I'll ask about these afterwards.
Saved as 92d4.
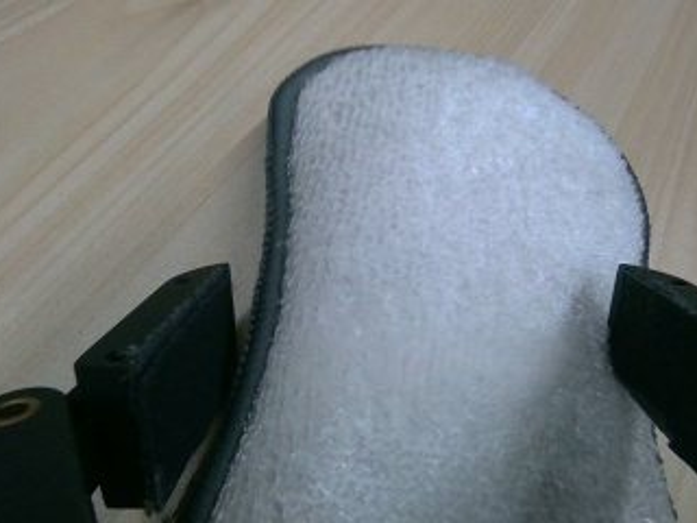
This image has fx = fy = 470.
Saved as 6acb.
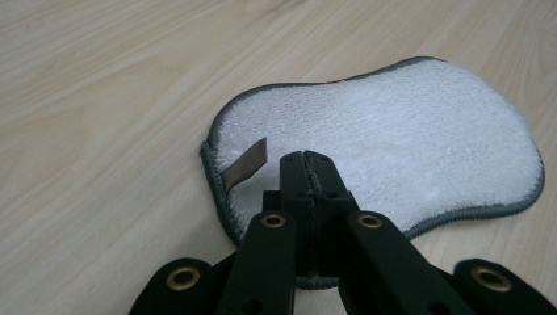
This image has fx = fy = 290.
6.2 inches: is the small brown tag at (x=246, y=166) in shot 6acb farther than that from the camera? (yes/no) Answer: no
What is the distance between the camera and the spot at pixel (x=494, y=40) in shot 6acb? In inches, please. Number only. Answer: 8.3
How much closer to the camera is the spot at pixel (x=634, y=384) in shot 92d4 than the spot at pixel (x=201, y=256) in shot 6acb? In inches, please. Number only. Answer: 1.3
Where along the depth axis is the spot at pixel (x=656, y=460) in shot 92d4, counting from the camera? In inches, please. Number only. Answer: 3.4
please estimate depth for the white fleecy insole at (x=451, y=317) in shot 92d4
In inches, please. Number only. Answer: 3.7
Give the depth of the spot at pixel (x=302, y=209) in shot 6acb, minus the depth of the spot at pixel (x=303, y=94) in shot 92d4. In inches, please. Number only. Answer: -1.7
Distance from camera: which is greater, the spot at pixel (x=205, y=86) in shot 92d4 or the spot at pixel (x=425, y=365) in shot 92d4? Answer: spot at pixel (x=205, y=86) in shot 92d4
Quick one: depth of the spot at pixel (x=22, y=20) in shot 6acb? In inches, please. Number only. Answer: 6.2
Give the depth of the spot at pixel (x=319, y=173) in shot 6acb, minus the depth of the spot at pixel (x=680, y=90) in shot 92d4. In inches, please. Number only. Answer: -2.5
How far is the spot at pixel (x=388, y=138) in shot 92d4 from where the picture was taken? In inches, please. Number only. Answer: 4.5
